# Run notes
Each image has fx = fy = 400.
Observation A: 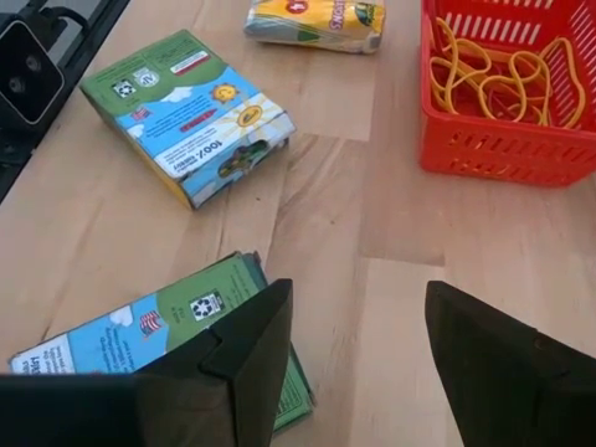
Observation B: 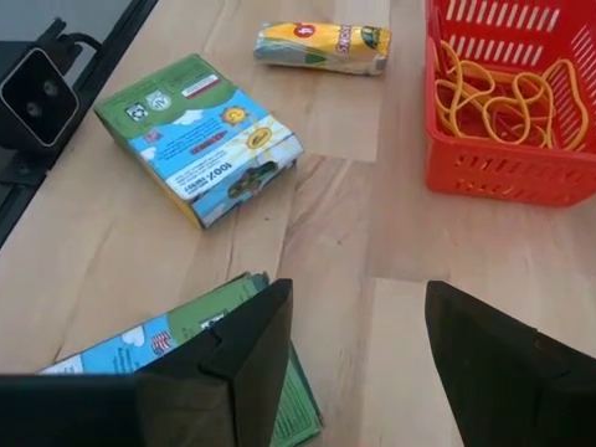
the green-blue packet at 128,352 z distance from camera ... 16.9 centimetres
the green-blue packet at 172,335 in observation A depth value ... 16.5 centimetres
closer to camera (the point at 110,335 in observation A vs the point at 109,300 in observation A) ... the point at 110,335 in observation A
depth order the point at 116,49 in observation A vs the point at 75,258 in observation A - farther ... the point at 116,49 in observation A
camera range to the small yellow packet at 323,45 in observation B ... 27.8 centimetres
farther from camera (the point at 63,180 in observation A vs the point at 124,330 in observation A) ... the point at 63,180 in observation A
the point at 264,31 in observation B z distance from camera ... 28.7 centimetres
